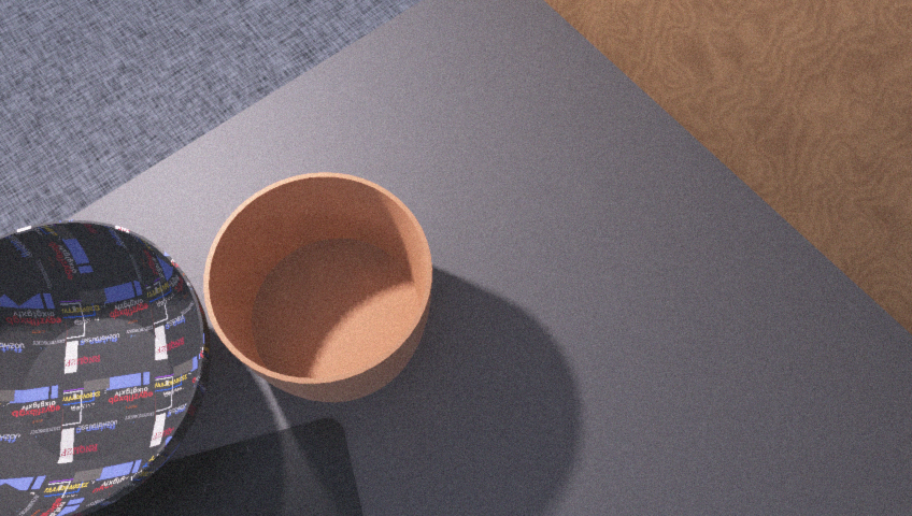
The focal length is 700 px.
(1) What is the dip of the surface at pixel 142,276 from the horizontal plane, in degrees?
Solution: 52 deg.
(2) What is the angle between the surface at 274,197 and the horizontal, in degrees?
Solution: 89 deg.
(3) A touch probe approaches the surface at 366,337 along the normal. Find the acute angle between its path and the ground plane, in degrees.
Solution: 90 deg.
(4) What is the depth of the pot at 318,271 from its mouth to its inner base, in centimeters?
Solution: 9 cm.
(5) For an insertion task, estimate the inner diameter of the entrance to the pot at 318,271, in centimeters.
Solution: 15 cm.
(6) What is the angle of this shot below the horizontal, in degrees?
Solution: 67 deg.
